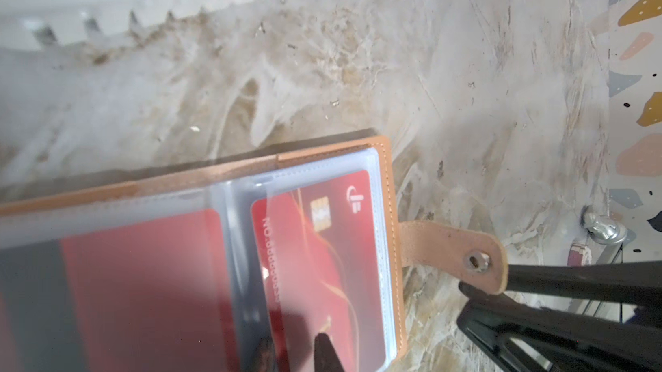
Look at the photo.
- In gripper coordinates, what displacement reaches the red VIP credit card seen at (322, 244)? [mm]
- In the end effector's own frame, reaching the red VIP credit card seen at (322, 244) takes a move of 10 mm right, 27 mm up and 20 mm forward.
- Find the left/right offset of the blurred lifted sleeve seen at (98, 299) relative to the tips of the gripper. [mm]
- With respect to the gripper tips, the lateral displacement of the blurred lifted sleeve seen at (98, 299) is 49 mm left.
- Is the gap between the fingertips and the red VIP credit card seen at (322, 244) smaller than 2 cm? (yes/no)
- no
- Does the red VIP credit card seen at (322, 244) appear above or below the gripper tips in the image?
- The red VIP credit card seen at (322, 244) appears above the gripper tips in the image.
